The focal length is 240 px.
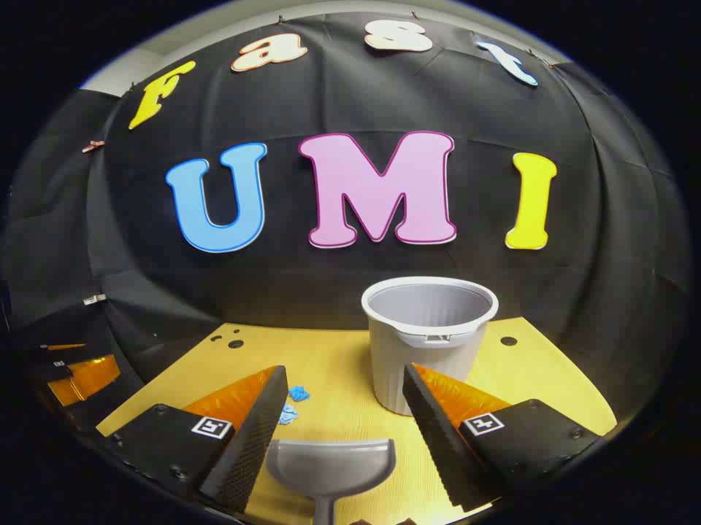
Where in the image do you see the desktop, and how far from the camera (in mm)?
(339, 350), 578 mm

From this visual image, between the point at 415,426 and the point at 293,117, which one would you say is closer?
the point at 415,426

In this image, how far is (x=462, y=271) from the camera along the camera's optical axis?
1.705 ft

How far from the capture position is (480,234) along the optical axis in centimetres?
47.6

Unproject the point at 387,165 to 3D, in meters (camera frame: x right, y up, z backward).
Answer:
(0.079, 0.230, -0.448)

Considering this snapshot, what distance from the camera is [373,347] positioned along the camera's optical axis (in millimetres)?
335

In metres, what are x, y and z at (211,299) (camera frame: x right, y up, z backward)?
(-0.452, -0.135, -0.656)

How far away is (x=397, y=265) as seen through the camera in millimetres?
539

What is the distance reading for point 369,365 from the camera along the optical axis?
0.501m

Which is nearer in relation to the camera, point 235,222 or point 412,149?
point 412,149

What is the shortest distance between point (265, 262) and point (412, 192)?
40.6 centimetres

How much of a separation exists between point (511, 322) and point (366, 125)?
71.3cm

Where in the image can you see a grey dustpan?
(330, 460)

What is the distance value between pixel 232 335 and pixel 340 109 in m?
0.798

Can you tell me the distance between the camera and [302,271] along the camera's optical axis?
0.576m

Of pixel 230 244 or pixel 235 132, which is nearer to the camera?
pixel 235 132

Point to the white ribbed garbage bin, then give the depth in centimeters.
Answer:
(427,341), 24.1 centimeters

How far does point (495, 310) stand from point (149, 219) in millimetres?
908

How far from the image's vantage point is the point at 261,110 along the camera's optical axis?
41.5 centimetres

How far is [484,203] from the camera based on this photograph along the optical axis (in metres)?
0.446
